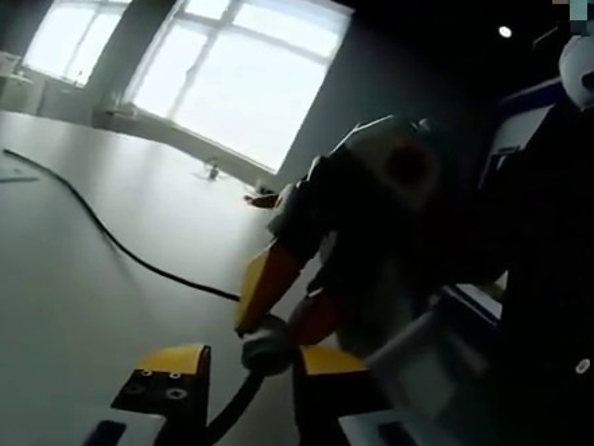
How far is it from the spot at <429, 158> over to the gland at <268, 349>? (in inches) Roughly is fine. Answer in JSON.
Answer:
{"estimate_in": 6}
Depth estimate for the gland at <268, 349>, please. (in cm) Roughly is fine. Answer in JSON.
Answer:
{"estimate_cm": 12}
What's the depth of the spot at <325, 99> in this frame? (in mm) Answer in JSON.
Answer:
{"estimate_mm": 2228}
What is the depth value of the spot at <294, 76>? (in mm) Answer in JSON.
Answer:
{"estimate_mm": 2274}
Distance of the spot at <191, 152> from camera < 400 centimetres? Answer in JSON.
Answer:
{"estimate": true}
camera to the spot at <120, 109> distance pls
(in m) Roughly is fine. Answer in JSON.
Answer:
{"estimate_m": 2.11}
